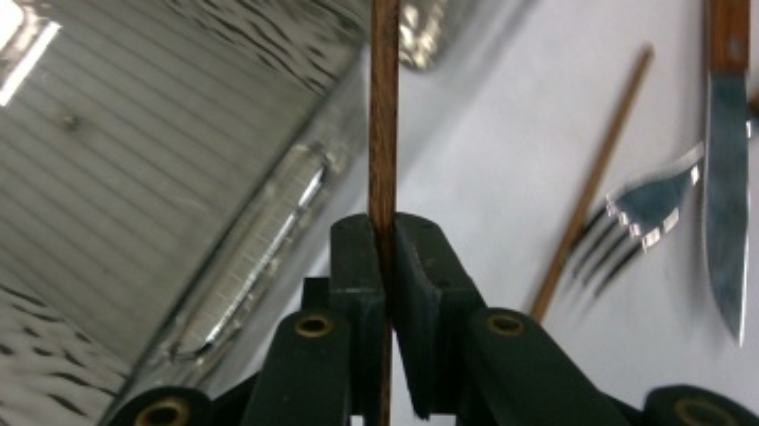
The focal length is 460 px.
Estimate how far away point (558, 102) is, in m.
0.20
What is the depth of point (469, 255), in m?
0.20
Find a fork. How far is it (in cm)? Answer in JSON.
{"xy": [634, 217], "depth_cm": 19.1}
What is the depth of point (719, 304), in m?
0.17
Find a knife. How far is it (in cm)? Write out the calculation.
Pixel: (726, 219)
Opposite edges: (707, 155), (747, 155)
Size in the image = 747 - 707 = 40 px
Real size ~ 1.5 cm
Depth = focal length * real size / size in the image = 460 * 1.5 / 40 = 17.2 cm
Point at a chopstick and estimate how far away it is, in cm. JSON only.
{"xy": [641, 66], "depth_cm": 20.3}
